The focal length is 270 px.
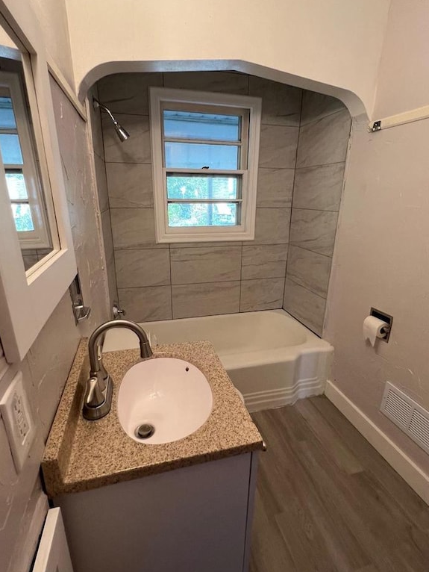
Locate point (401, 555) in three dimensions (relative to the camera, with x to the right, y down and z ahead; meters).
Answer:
(0.80, 1.15, 1.15)

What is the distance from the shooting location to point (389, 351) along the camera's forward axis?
1542 mm

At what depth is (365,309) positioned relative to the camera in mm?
1692

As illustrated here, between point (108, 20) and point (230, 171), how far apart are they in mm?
1268

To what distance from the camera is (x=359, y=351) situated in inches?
69.6

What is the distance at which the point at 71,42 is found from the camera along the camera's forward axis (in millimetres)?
1177

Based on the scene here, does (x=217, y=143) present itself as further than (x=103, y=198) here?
Yes

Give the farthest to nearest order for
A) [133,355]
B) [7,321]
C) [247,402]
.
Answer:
[247,402], [133,355], [7,321]

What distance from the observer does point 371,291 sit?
163cm

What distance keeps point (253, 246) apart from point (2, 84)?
83.2 inches

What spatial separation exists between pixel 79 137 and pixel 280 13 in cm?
112

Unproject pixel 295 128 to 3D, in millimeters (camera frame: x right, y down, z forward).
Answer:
(680, -1312, 2307)

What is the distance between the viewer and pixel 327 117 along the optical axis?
6.39ft

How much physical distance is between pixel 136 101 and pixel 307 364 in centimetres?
228

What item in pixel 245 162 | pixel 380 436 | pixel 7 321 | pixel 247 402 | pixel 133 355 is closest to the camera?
pixel 7 321

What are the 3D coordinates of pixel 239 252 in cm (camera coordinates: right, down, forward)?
(22, -31, 250)

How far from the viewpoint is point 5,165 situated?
51 cm

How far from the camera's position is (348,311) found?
1.84m

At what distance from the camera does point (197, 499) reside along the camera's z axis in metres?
0.74

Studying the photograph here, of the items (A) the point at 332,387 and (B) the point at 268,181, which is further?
(B) the point at 268,181

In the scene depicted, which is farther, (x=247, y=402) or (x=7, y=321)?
(x=247, y=402)

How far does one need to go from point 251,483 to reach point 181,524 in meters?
0.22

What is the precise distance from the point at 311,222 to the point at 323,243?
240 millimetres
